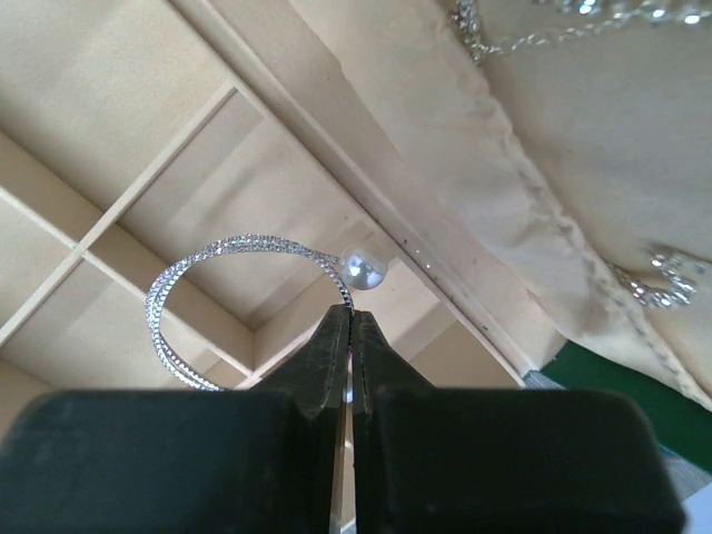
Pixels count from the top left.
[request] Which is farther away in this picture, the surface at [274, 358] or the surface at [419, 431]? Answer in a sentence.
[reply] The surface at [274, 358], it's more distant.
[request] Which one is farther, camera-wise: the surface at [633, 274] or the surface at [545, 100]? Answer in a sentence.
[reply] It would be the surface at [633, 274].
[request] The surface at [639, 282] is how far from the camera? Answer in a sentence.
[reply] The depth is 9.9 cm.
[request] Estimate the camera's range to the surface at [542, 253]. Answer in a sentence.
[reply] It's 11.1 cm away.
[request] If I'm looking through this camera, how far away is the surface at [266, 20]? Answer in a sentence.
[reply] It's roughly 10.7 cm from the lens.
